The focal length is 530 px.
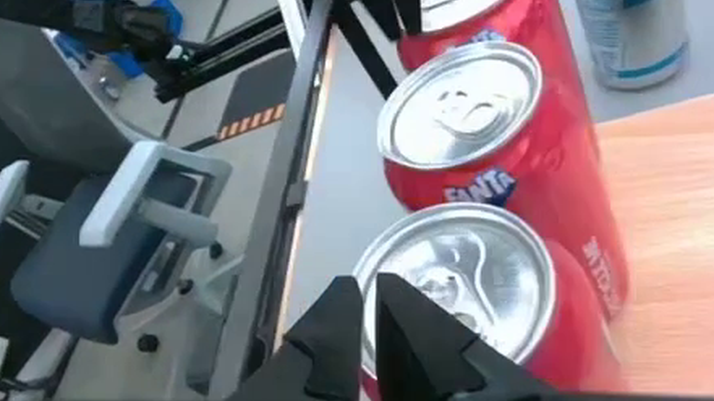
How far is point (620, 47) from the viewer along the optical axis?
1.084ft

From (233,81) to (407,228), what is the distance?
2.609 metres

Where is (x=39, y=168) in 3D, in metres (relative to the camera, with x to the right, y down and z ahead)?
(-0.896, -0.090, 1.388)

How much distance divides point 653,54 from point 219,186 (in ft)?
3.467

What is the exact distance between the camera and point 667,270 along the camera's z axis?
233 mm

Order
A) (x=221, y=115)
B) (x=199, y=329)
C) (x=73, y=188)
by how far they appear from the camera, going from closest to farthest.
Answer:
(x=73, y=188)
(x=199, y=329)
(x=221, y=115)

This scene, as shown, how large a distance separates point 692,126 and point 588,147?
120 mm

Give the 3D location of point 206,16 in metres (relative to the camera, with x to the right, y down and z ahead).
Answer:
(-0.975, -1.189, 3.306)

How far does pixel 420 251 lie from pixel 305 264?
26.3 centimetres

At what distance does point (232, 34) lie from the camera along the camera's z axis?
68.6 cm

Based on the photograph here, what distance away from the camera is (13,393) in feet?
6.010

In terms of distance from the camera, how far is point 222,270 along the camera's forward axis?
5.033 feet

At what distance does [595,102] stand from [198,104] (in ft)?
8.326

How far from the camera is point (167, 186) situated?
3.776 feet

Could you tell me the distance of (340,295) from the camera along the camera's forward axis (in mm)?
90

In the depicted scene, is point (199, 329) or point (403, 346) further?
point (199, 329)

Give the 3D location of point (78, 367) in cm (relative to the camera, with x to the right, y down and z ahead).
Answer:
(-103.9, 62.7, 183.8)

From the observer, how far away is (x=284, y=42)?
0.646m

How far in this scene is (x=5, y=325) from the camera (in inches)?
72.72

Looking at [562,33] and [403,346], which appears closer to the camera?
[403,346]

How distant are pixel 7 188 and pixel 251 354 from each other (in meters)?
1.458

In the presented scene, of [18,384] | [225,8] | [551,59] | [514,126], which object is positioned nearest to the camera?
[514,126]

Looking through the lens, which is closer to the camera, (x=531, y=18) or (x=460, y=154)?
(x=460, y=154)
